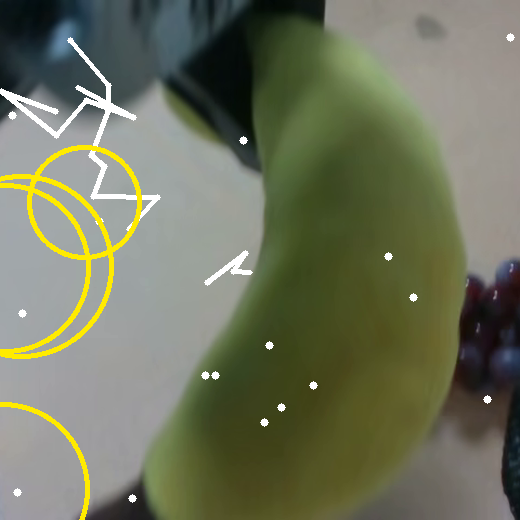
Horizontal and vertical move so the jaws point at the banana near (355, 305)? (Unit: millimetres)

28 millimetres right, then 12 millimetres up

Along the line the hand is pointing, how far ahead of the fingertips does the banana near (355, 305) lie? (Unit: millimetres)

around 25 millimetres

